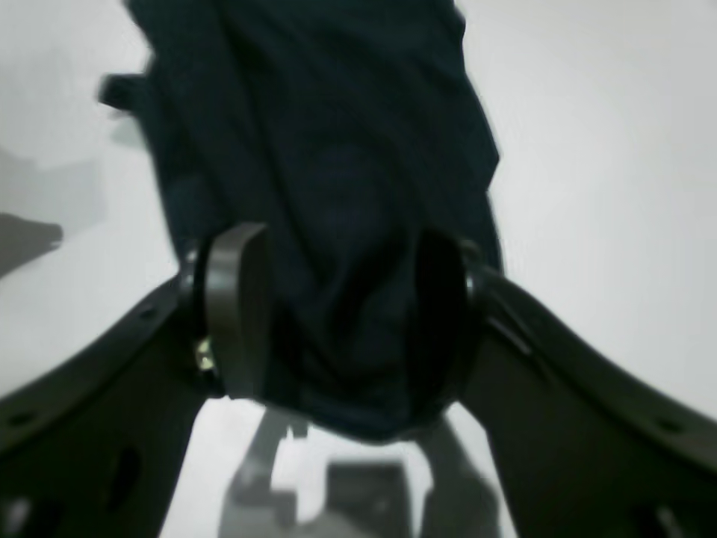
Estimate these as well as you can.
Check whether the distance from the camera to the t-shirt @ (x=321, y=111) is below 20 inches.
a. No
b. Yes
b. Yes
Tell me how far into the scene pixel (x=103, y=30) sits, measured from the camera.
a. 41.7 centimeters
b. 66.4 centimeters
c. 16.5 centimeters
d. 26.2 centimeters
d. 26.2 centimeters
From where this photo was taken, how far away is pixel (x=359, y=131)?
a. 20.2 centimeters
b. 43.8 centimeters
a. 20.2 centimeters
